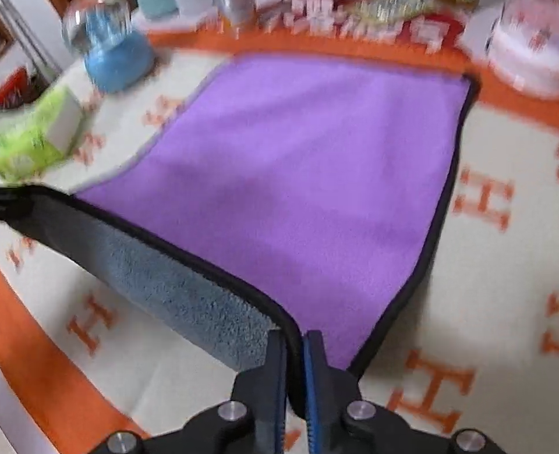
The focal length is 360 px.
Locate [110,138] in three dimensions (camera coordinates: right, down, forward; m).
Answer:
(-0.206, -0.110, 0.391)

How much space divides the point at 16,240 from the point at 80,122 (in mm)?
182

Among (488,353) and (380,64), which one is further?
(380,64)

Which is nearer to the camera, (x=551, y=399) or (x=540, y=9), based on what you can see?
(x=551, y=399)

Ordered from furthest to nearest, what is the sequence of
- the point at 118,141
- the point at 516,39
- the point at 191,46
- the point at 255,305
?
the point at 191,46 > the point at 118,141 > the point at 516,39 > the point at 255,305

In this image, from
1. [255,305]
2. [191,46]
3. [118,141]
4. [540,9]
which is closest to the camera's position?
[255,305]

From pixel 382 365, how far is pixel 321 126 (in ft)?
0.67

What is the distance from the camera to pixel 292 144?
0.985ft

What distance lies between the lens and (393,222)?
0.24 m

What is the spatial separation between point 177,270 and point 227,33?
421mm

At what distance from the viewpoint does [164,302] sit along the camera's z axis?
0.16 metres

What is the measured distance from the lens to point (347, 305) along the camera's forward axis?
0.22m

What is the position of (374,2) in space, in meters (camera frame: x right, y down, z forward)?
(0.128, -0.316, 0.414)

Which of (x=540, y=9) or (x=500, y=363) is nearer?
(x=500, y=363)

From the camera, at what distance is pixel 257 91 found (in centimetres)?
35.1

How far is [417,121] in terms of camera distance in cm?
28.1

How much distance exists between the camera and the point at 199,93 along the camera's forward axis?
1.241 feet

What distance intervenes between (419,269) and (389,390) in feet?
0.27

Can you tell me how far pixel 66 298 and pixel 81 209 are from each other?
0.15m

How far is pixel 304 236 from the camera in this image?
10.05 inches

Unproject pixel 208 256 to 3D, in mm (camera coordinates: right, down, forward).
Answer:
(-54, 22, 266)

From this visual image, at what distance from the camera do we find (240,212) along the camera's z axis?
0.28 metres

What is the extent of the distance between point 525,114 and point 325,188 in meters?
0.21
